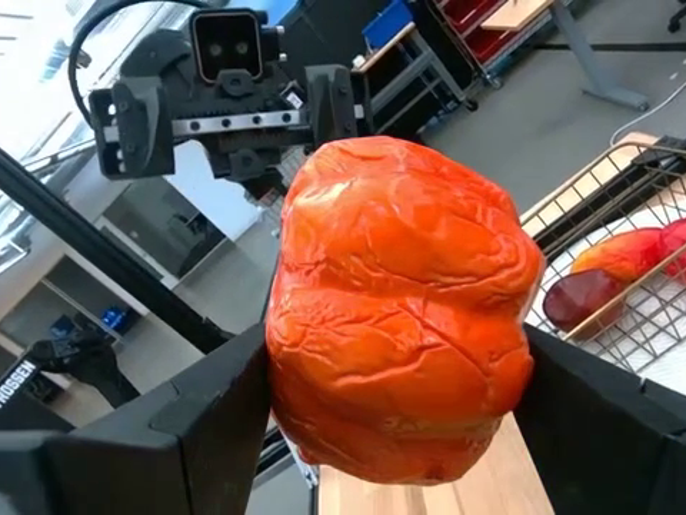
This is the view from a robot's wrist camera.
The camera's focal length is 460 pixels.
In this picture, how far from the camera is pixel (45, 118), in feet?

It's about 13.8 ft away.

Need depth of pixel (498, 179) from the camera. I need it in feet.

9.6 ft, roughly.

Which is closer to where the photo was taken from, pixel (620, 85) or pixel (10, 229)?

Pixel (620, 85), it seems.

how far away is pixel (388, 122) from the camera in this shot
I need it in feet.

The depth is 13.6 ft.

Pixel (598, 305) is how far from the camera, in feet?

1.7 ft.

